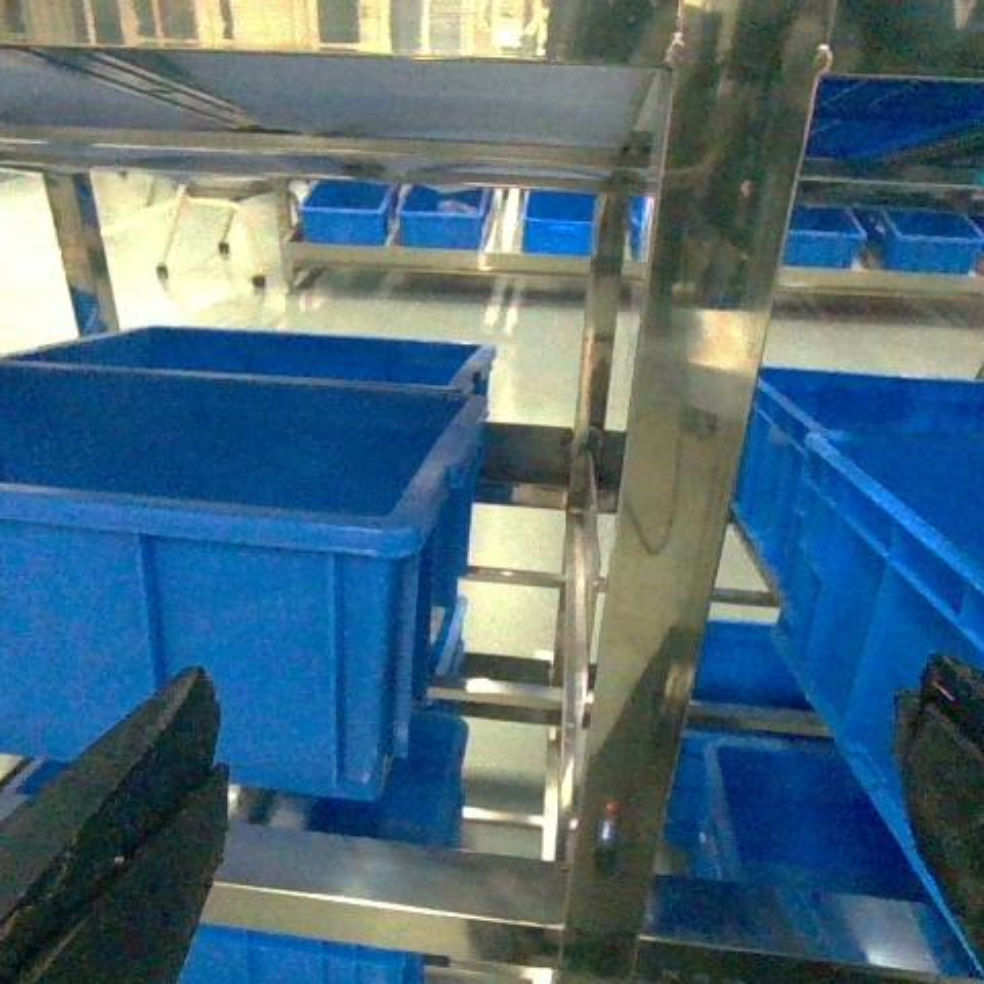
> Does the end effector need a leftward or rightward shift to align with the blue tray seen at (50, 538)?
left
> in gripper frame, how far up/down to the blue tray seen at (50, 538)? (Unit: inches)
down by 6.2
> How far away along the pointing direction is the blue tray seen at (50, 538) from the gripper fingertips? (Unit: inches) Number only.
11.1
